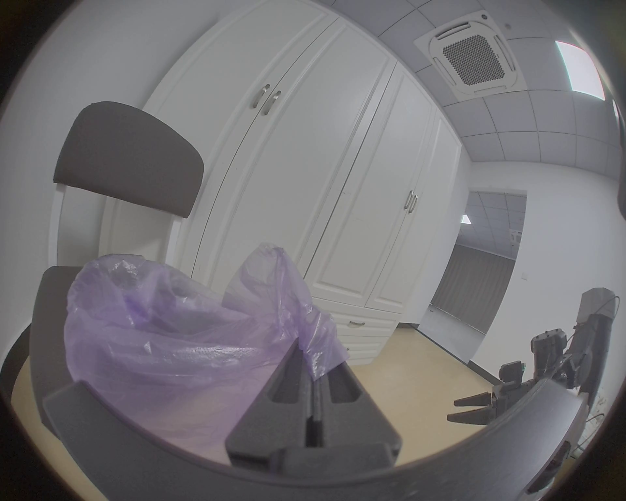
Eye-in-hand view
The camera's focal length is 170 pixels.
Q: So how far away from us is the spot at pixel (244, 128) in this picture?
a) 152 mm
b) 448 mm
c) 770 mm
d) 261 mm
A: b
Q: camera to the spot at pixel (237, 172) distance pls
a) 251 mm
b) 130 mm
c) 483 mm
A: c
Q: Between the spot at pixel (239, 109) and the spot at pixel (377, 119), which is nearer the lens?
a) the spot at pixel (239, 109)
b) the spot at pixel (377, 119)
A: a
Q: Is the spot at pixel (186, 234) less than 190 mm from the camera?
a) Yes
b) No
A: b
